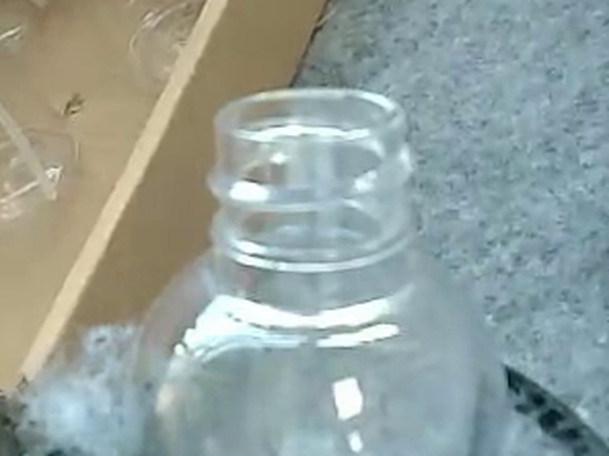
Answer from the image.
The estimated depth of pixel x=225, y=19 from the camera is 21cm.
The image puts pixel x=70, y=62 at a depth of 28cm.
As far as I can tell, pixel x=466, y=13 is 23cm from the camera.
Along the camera's viewing axis, pixel x=95, y=319 is 18cm out.
The depth of pixel x=15, y=356 exceeds that of pixel x=120, y=276 by 4cm.
The straight-line distance between pixel x=147, y=177 and pixel x=466, y=13 is 9cm.
The estimated depth of pixel x=147, y=177 from the camera is 19cm.
